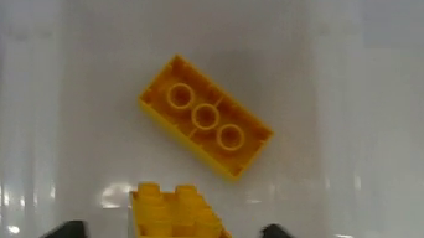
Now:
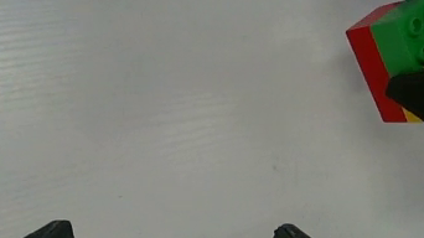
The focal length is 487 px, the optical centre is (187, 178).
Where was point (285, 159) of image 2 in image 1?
out of view
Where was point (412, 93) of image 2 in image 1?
moved
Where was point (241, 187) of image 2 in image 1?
out of view
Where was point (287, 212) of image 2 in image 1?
out of view
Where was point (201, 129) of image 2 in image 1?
out of view
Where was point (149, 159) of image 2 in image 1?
out of view
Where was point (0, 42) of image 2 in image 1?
out of view
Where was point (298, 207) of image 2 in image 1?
out of view
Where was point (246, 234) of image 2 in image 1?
out of view
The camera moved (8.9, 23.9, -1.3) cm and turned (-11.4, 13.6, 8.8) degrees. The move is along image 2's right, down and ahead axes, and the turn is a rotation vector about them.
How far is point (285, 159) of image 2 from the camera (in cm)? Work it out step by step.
Match in image 1: out of view, so can't triangulate
Depth by eye ≈ 33.0 cm
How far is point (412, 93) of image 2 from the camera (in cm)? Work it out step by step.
Match in image 1: it moved, so can't triangulate
Depth by eye ≈ 25.5 cm
